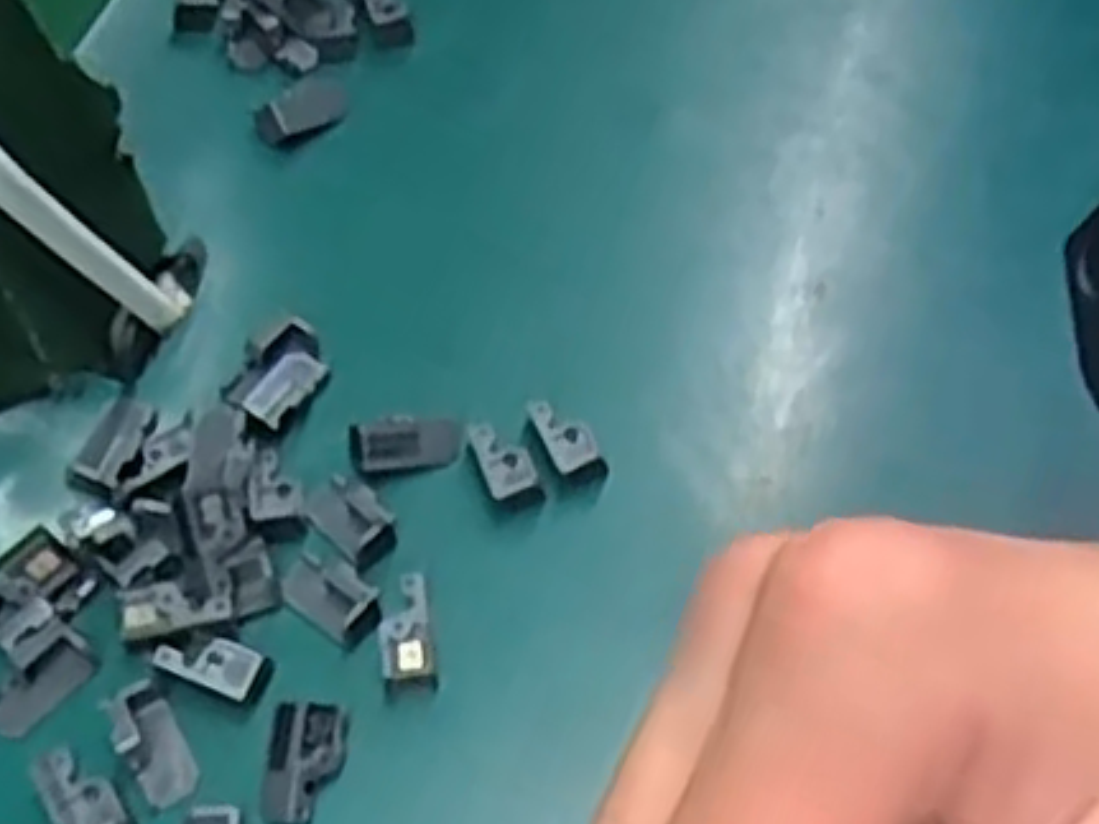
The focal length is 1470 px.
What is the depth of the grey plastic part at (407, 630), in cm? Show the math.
Endpoints: (403, 576), (415, 684)
Physical size: about 2.1 cm
Size in pixels = sqrt((415 - 403)^2 + (684 - 576)^2) = 109 px
Depth = focal length * physical size / size in pixels = 1470 * 2.1 / 109 = 28.3 cm
